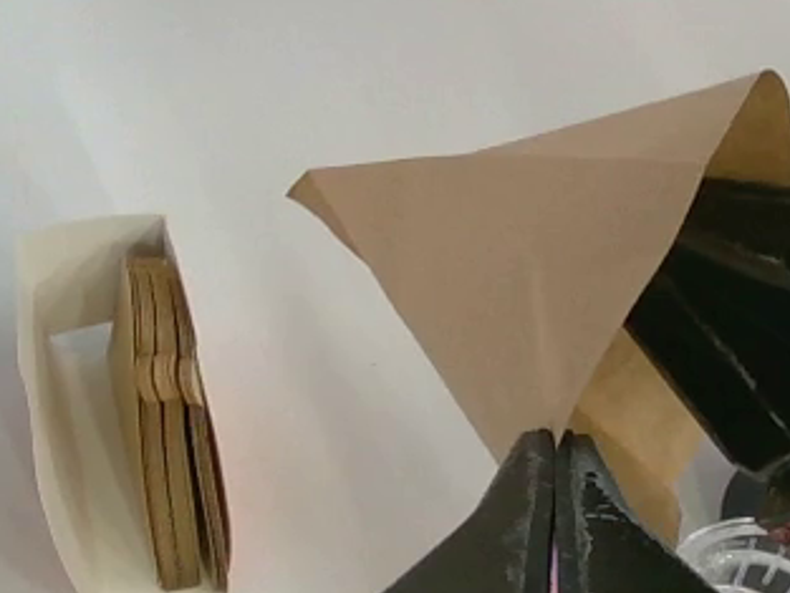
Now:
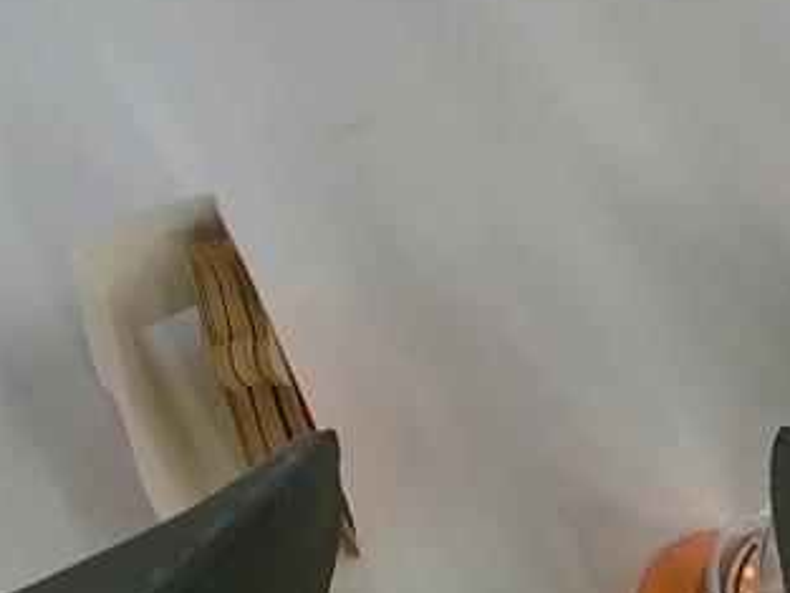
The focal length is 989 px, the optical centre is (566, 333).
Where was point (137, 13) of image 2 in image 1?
[99, 39]
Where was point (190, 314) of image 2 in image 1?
[102, 328]
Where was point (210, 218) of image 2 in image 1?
[155, 237]
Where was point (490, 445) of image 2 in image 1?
[374, 503]
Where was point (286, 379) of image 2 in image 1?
[199, 400]
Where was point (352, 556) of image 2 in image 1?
[218, 591]
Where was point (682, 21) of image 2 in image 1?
hidden
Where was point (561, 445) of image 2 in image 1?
[441, 513]
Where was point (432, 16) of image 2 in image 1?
[382, 97]
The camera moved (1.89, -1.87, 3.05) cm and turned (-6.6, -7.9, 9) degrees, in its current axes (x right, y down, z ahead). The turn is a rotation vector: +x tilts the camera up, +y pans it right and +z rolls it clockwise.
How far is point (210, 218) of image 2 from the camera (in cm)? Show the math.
Match in image 1: (155, 237)
Lens distortion: small
Corrected for the turn = (155, 237) rotated by (6.6, 7.9, -9) degrees = (284, 181)
Shift in x = 284 - 210 = 74 px
Pixels from centre = 284 - 566 = -282 px
Depth = (focal length * move right - pixels from centre * move ahead) / shift = (989 * 1.89 - (-282) * 3.05) / 74 = (1869.21 - (-860.1)) / 74 = 2729.31 / 74 = 36.9 cm
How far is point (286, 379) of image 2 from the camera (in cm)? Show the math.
Match in image 1: (199, 400)
Lens distortion: small
Corrected for the turn = (199, 400) rotated by (6.6, 7.9, -9) degrees = (354, 330)
Shift in x = 354 - 286 = 68 px
Pixels from centre = 354 - 566 = -212 px
Depth = (focal length * move right - pixels from centre * move ahead) / shift = (989 * 1.89 - (-212) * 3.05) / 68 = (1869.21 - (-646.6)) / 68 = 2515.81 / 68 = 37.0 cm
